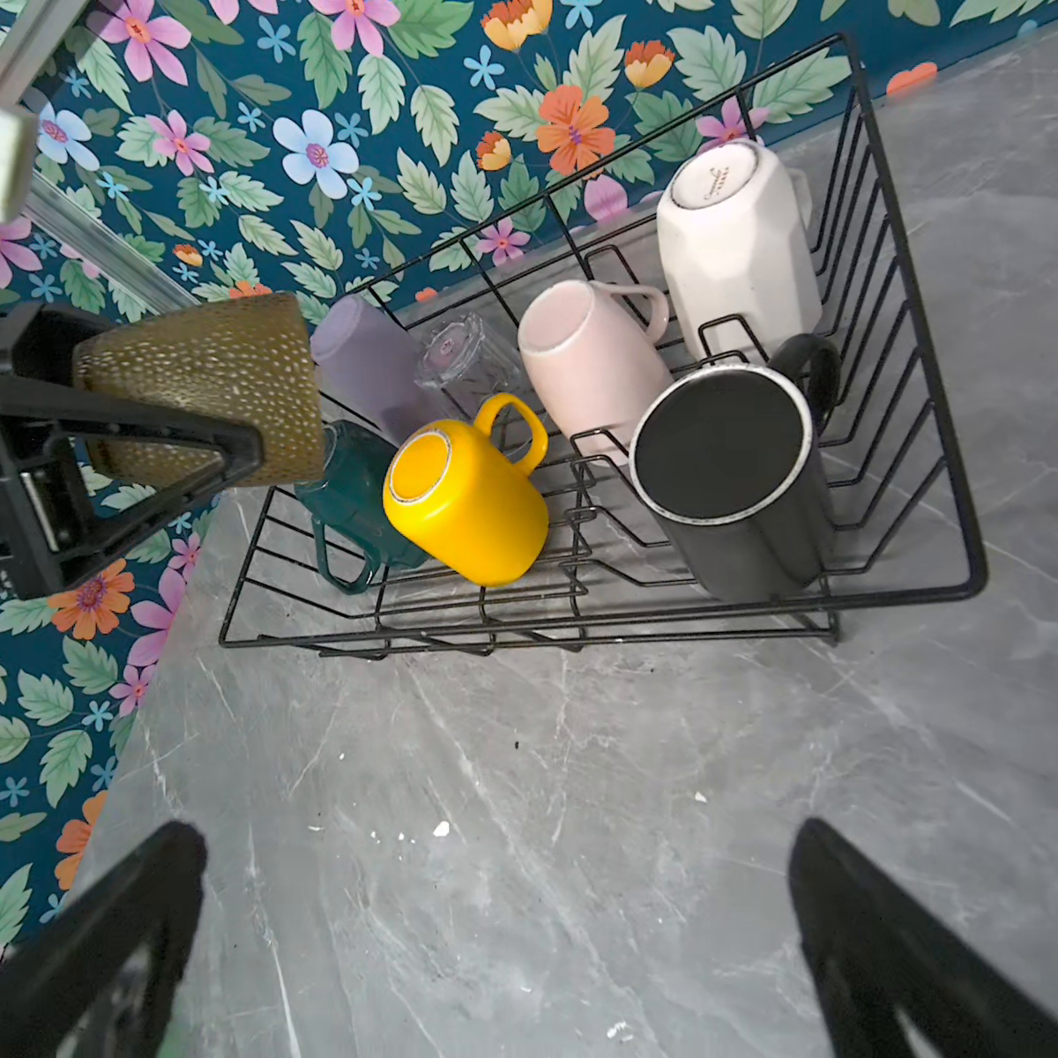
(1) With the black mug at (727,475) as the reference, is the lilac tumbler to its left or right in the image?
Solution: Left.
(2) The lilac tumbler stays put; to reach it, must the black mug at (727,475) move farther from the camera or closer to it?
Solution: Farther.
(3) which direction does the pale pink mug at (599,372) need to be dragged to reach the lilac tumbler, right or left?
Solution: Left.
